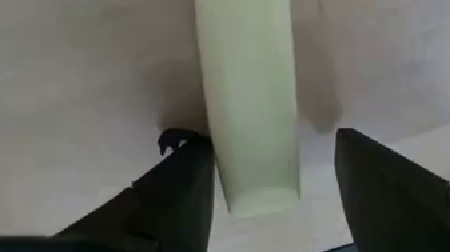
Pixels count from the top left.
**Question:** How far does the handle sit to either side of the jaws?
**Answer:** 0.3 in left.

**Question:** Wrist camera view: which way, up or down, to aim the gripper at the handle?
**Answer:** Up.

